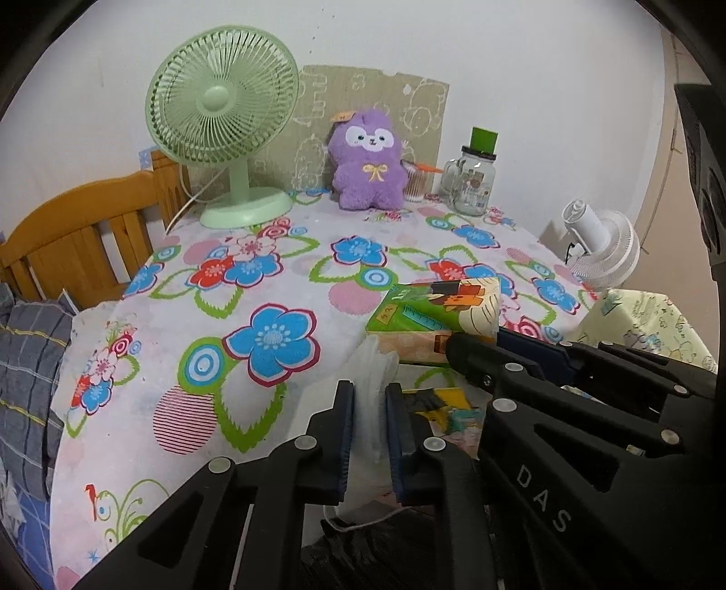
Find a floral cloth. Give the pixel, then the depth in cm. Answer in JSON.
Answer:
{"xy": [272, 336], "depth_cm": 23.7}

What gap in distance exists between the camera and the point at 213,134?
266mm

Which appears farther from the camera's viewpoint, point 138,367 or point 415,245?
point 415,245

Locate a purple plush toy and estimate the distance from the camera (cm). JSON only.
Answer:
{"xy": [367, 158], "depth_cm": 43.4}

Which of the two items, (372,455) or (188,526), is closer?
(188,526)

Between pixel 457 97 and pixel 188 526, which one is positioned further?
pixel 457 97

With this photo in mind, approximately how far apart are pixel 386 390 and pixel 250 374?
0.137m

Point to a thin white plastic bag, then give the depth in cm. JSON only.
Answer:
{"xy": [374, 362], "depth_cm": 12.5}

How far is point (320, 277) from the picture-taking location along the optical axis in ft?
1.013

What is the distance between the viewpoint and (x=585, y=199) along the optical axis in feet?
2.261

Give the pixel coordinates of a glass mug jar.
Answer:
(472,182)

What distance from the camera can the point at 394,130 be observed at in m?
0.506

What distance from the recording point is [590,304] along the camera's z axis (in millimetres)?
330

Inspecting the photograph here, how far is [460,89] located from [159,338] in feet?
2.352

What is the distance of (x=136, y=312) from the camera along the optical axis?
238 mm

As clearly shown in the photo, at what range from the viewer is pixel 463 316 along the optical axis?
0.128m

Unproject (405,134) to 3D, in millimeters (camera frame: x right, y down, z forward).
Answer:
(88, -402, 516)

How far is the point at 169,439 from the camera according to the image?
0.152m

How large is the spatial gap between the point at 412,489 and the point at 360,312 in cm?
21.6

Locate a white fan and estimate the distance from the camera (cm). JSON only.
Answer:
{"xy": [599, 244], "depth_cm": 58.5}

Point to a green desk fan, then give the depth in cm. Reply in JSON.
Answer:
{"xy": [223, 118], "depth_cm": 25.2}

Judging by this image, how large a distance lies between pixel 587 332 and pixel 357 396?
0.696ft

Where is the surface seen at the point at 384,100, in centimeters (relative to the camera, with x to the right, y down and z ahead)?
(3.9, -45.3, 45.5)
